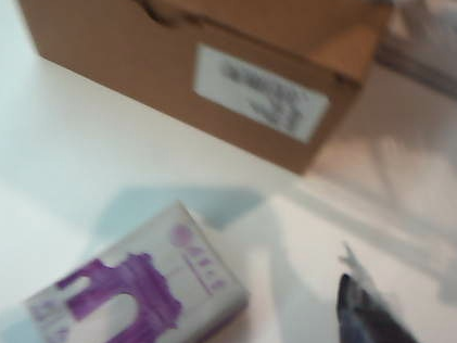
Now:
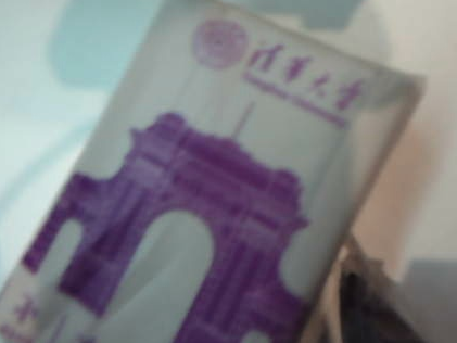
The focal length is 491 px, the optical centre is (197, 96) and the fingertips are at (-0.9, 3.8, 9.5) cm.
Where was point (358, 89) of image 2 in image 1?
[223, 284]
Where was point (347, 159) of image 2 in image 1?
[205, 309]
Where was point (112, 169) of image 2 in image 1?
[113, 264]
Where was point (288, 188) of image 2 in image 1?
[176, 308]
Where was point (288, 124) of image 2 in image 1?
[189, 283]
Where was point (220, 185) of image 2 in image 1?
[151, 293]
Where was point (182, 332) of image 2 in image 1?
out of view
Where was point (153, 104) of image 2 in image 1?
[142, 247]
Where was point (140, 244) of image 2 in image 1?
[108, 300]
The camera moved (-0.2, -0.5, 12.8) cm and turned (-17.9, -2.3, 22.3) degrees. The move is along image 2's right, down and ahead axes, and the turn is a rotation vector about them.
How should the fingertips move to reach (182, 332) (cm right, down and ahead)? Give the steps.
Same point in image 1: out of view, so can't triangulate
Depth ≈ 8.2 cm
Right of the camera = (x − centre x) × depth ÷ focal length = (182 − 197) × 8.2 ÷ 491 = -0.3 cm
Down from the camera = (y − centre y) × depth ÷ focal length = (332 − 96) × 8.2 ÷ 491 = 3.9 cm
From the fingertips = (right, down, depth) − fingertips = (-0.3, 3.9, 8.2) − (-0.9, 3.8, 9.5) = (0.6, 0.1, -1.3) cm
Between the fingers? yes
